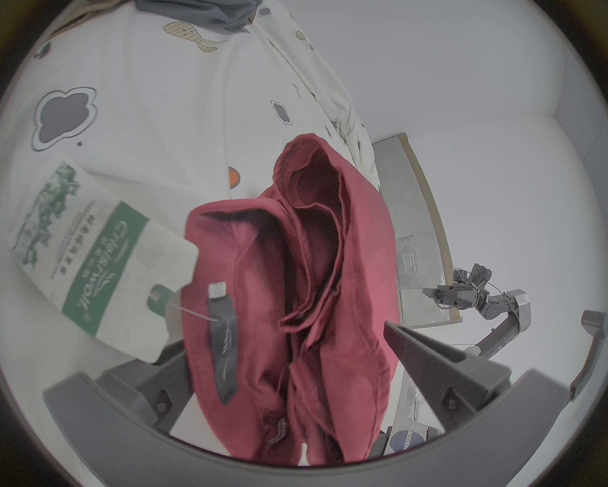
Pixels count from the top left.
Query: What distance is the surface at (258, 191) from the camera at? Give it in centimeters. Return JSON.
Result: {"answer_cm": 13.5}
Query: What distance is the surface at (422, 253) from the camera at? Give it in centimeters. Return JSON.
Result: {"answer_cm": 92.3}
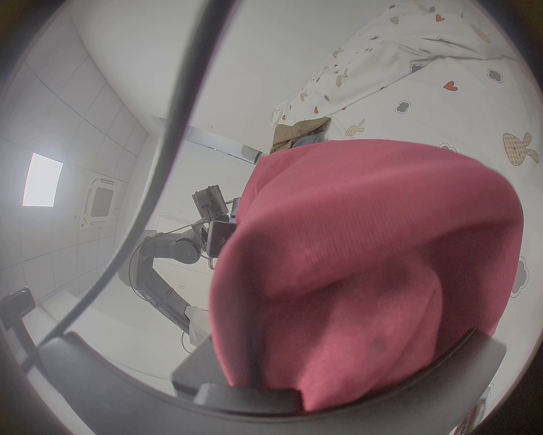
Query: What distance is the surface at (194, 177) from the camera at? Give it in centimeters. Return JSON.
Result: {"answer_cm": 294.1}
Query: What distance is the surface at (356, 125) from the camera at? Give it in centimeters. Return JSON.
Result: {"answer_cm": 40.3}
